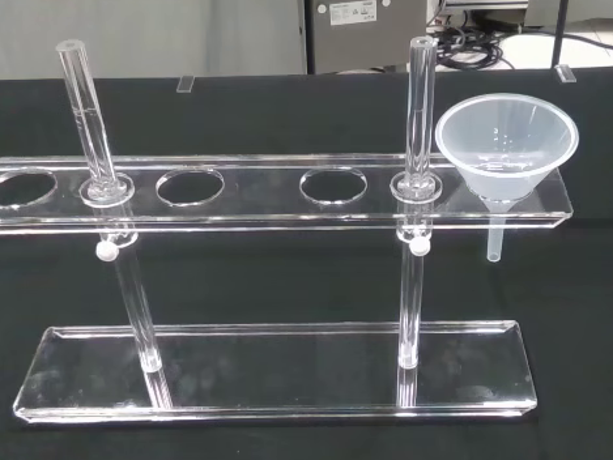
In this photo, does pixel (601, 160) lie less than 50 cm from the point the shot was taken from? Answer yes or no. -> No
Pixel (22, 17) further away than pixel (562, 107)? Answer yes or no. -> Yes
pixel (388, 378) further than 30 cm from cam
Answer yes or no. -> Yes
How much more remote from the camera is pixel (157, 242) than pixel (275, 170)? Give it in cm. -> 23.3
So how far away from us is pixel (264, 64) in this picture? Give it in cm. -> 205.5
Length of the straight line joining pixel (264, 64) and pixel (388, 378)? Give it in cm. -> 152.6
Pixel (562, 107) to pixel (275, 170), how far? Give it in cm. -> 54.9
